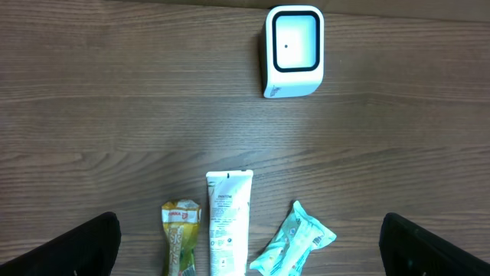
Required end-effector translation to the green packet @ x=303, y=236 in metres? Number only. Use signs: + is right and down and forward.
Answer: +0.087, +0.227, +0.202
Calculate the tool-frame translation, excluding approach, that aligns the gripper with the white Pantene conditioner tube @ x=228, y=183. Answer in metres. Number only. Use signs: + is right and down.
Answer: -0.027, +0.155
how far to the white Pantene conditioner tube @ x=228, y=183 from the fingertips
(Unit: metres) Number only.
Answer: 0.286
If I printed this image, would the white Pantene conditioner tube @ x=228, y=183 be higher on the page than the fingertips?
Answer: yes
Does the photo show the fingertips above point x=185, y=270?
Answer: yes
